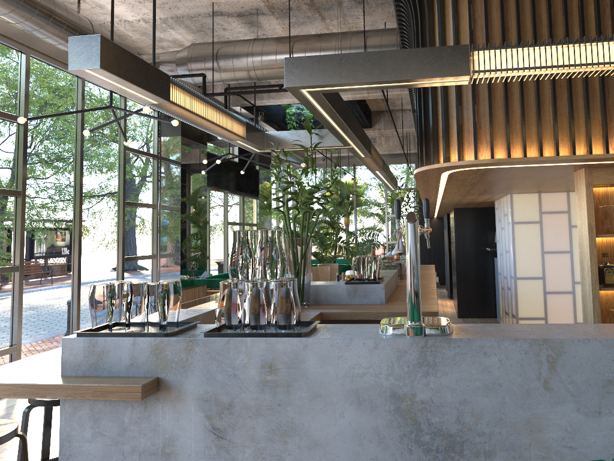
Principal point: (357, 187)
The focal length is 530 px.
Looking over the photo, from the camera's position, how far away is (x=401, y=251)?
7.52 m

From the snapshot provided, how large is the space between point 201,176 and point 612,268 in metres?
7.39

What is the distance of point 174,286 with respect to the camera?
2.29 metres

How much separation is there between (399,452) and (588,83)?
2629 mm

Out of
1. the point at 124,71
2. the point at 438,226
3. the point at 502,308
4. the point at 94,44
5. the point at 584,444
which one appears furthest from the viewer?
the point at 438,226

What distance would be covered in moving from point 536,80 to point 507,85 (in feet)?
0.61

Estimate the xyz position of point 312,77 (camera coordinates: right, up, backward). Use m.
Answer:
(-0.22, 0.54, -2.58)

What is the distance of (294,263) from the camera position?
156 inches

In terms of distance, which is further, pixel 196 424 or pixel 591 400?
pixel 196 424

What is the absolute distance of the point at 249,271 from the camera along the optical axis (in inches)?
84.9

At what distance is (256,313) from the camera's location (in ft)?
6.92

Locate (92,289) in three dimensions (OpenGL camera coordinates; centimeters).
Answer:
(-109, -42, -220)

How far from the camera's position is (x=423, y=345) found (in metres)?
1.97

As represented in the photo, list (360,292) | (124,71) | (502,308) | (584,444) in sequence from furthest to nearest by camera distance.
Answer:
(502,308) → (360,292) → (124,71) → (584,444)

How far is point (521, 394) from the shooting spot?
191 cm

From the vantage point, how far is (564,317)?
242 inches

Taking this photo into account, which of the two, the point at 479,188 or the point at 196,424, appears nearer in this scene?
the point at 196,424

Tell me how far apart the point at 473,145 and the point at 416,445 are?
212 centimetres

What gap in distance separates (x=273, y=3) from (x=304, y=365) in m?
5.47

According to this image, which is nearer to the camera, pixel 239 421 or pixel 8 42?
pixel 239 421

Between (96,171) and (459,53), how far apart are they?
6257 mm

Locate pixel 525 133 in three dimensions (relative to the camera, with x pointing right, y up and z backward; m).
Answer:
(1.09, 0.35, -3.45)

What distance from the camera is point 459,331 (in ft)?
6.84
